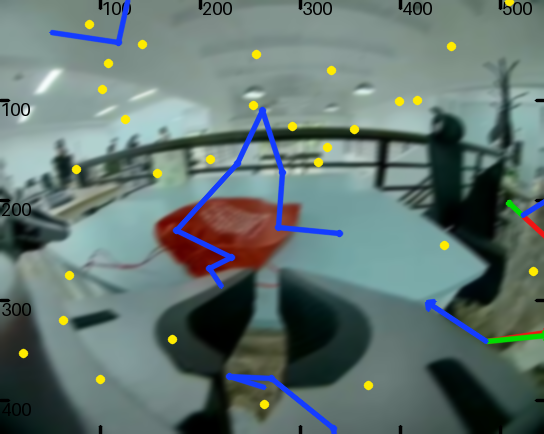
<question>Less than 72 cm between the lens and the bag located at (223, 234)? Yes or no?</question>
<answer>yes</answer>
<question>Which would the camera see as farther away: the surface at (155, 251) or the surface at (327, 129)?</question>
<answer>surface at (327, 129)</answer>
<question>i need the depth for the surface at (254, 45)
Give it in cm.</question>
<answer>249.8</answer>
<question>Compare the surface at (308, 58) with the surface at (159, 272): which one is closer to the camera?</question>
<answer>surface at (159, 272)</answer>
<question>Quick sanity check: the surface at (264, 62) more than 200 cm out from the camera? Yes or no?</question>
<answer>yes</answer>
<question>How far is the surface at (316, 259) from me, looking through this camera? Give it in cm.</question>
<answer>27.9</answer>
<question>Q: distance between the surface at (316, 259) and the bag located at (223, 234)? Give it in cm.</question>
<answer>18.6</answer>
